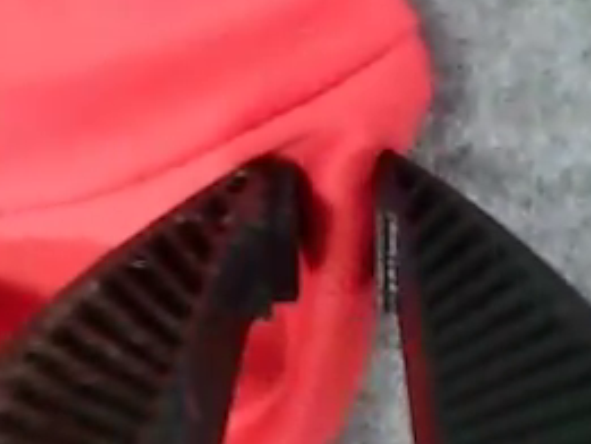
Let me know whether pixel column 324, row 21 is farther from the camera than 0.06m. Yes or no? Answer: Yes
